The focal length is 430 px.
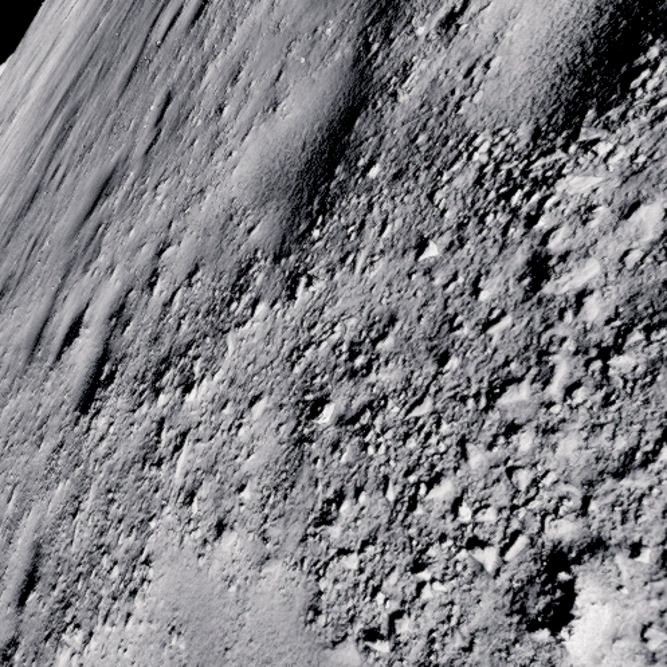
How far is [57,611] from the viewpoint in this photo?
2.19 metres

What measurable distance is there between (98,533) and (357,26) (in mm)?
2944

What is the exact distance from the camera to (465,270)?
1316 millimetres

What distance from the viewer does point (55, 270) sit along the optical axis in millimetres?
5037

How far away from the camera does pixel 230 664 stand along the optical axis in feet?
4.33

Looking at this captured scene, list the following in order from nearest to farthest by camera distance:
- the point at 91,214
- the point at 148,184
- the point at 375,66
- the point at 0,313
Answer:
the point at 375,66
the point at 148,184
the point at 91,214
the point at 0,313

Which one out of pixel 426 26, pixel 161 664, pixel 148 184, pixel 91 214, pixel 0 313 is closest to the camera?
pixel 161 664

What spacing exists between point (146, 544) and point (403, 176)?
1914mm

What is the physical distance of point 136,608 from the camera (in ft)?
5.72

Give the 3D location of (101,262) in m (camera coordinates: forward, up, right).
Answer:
(3.82, 0.64, -2.12)

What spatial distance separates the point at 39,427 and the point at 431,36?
3.86m

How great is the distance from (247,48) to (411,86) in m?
2.01

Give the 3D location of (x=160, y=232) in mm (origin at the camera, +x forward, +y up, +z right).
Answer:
(3066, 711, -1250)

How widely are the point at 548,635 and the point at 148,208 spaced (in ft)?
11.9

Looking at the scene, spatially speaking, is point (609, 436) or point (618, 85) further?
point (618, 85)

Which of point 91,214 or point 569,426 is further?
point 91,214

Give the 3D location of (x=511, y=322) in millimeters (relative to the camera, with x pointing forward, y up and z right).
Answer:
(1165, 22, 460)

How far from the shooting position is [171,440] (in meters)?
2.03

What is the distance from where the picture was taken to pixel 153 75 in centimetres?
509

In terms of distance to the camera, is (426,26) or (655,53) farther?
(426,26)

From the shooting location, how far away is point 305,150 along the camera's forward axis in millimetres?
2141

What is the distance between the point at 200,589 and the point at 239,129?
258 cm

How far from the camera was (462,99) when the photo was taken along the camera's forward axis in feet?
5.18
